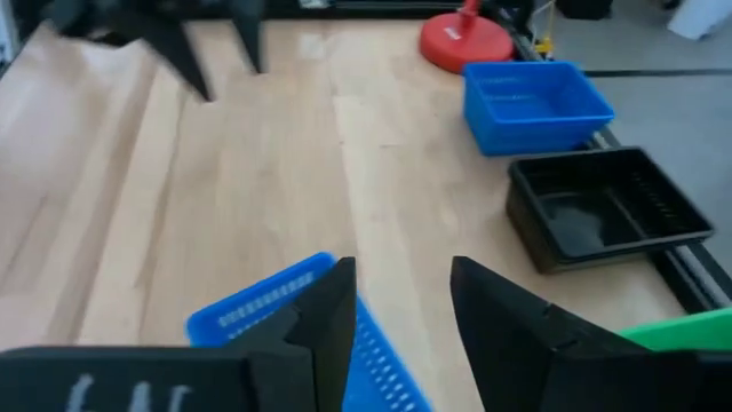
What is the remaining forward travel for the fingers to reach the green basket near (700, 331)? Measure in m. Still 0.134 m.
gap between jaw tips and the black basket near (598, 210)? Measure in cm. 37.8 cm.
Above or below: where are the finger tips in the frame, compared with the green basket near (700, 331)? In the frame, the finger tips are above the green basket near (700, 331).
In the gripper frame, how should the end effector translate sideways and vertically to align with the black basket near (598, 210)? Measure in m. It's 0.239 m to the right and 0.087 m down in the gripper's frame.
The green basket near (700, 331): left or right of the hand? Right for the green basket near (700, 331).
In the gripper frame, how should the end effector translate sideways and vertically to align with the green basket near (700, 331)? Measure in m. To center the green basket near (700, 331) on the tool axis, the gripper moves 0.242 m to the right and 0.131 m down.
